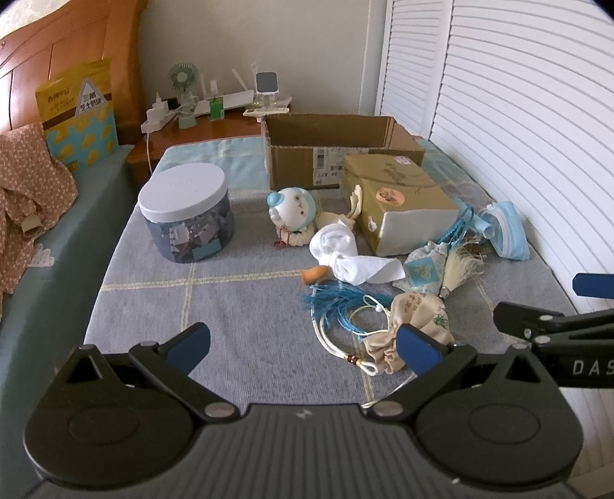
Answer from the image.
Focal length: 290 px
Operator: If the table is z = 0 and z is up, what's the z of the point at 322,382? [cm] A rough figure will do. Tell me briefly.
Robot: Its height is 0 centimeters.
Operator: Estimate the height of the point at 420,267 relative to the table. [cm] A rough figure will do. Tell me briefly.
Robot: Its height is 2 centimeters.
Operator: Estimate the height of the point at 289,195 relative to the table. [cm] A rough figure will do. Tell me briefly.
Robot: Its height is 6 centimeters.
